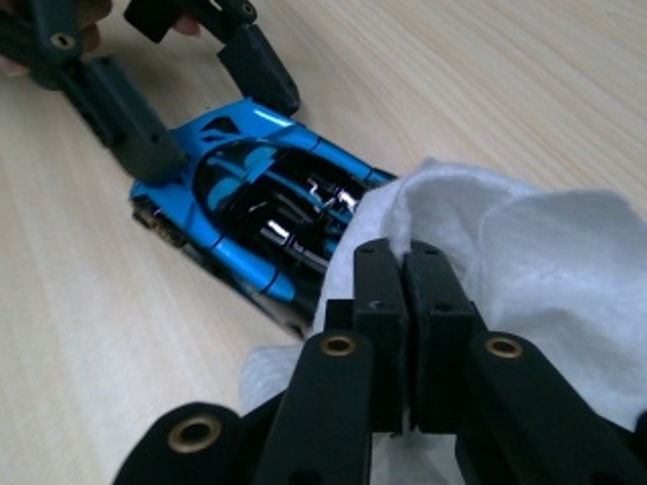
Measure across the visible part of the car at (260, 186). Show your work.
Actual size: about 6.6 cm
Edge pixels: (212, 271), (296, 123)
Size in the image = sqrt((296 - 212)^2 + (271 - 123)^2) = 170 px
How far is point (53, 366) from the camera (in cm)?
15.0
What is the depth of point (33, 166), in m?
0.198
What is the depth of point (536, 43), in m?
0.235
